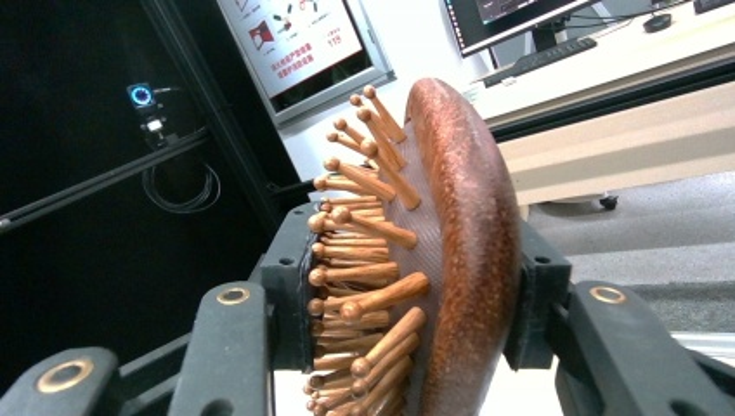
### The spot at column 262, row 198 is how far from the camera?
The depth is 1.48 meters.

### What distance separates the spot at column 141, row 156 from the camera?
Maybe 1.29 meters.

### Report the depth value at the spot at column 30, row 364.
Around 1.01 meters.

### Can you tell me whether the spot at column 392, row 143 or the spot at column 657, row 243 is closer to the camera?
The closer one is the spot at column 392, row 143.

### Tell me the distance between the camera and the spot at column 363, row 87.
Its depth is about 1.37 meters.

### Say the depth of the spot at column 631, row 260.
Around 1.34 meters.

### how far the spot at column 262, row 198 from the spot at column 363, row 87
They're about 0.57 meters apart.

